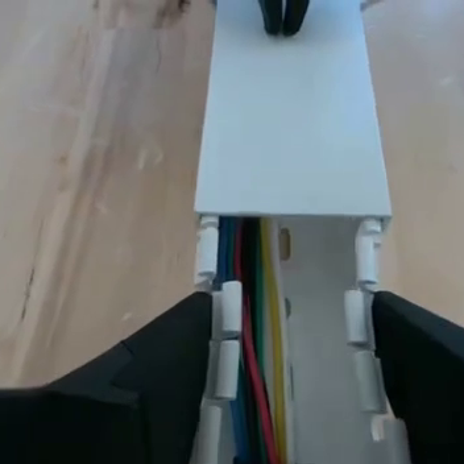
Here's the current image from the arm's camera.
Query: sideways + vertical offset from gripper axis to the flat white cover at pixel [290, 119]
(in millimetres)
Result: Right by 3 mm, up by 47 mm
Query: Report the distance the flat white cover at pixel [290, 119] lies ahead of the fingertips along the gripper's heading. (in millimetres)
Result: Approximately 30 mm
